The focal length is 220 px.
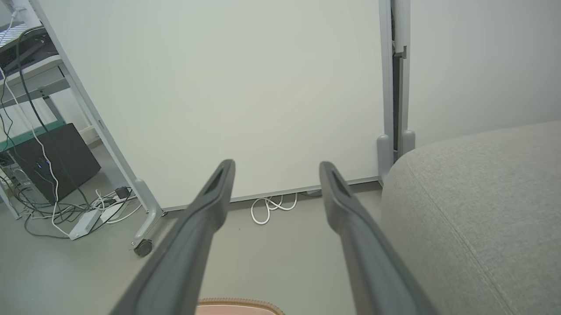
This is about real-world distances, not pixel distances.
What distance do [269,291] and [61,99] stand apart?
2.45 meters

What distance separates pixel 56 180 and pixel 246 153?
161.6 cm

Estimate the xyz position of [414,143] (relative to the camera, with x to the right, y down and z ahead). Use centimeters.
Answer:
(45.4, -4.4, 70.8)

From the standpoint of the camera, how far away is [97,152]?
98.90 inches

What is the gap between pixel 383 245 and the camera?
0.06 m

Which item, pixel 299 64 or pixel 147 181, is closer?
pixel 299 64

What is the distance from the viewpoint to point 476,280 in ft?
0.69

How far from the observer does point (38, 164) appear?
1371 millimetres

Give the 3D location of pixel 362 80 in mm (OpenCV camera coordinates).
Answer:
(249, -226, 632)

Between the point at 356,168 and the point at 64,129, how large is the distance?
7.253ft

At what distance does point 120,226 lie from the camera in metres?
1.05

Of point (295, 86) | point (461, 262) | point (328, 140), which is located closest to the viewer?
point (461, 262)

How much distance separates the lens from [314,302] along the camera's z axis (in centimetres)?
53.8

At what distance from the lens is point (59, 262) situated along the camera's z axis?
35.98 inches

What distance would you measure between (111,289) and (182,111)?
2.203 feet

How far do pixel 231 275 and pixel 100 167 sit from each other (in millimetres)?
2080

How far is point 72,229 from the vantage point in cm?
107.0

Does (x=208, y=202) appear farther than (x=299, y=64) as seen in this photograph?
No

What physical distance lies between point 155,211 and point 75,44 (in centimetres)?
67.1

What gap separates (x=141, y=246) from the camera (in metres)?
0.81

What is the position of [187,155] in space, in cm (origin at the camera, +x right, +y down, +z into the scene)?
(-34.4, -0.5, 80.8)

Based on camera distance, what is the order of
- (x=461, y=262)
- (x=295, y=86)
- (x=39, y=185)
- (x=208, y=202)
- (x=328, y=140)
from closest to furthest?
(x=208, y=202) < (x=461, y=262) < (x=295, y=86) < (x=328, y=140) < (x=39, y=185)
